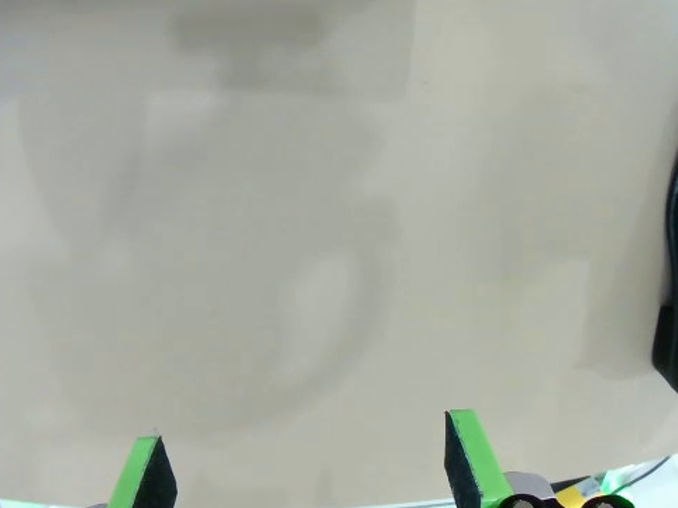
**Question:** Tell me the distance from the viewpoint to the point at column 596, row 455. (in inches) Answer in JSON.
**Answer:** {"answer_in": 17.1}

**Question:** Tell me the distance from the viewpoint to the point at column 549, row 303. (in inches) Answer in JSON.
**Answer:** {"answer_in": 14.2}

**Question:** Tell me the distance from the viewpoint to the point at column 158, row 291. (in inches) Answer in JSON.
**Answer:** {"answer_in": 11.9}

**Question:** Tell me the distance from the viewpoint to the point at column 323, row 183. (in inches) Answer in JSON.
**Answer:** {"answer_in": 11.9}

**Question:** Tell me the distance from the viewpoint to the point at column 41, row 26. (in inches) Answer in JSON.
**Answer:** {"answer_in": 9.4}

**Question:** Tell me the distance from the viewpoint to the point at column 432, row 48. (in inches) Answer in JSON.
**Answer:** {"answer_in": 11.3}

